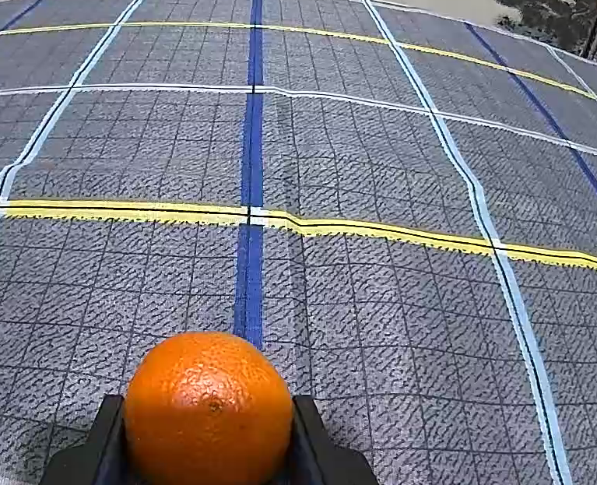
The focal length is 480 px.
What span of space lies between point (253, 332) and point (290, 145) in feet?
0.34

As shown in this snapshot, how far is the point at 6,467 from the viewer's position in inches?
3.90

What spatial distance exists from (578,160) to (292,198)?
200 millimetres

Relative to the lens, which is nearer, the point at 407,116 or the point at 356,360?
the point at 356,360

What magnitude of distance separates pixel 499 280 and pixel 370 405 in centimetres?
8.0

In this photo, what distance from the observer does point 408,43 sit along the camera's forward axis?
34.6 centimetres

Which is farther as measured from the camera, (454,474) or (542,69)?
(542,69)

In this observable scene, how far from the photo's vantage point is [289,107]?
24.3cm

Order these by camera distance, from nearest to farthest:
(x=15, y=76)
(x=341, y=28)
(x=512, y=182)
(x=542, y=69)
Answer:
(x=512, y=182) < (x=15, y=76) < (x=341, y=28) < (x=542, y=69)

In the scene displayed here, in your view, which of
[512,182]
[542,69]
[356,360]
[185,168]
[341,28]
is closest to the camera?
[356,360]

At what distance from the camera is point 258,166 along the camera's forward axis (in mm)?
202

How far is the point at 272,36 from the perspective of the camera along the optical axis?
317 mm

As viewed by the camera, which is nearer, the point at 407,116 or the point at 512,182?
the point at 512,182

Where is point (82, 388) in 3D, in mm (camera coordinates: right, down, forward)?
(-60, 41, 120)

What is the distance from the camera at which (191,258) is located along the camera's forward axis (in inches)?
6.34

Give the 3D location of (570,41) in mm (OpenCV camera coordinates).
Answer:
(449, -323, 632)

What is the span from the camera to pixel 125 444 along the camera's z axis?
94 millimetres

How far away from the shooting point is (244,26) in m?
0.33

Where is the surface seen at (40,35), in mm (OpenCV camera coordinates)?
(-186, -164, 300)

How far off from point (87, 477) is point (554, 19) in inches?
32.08

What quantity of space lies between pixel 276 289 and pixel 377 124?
0.13 meters

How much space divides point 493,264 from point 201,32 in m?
0.25

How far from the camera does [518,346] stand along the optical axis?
0.508 ft
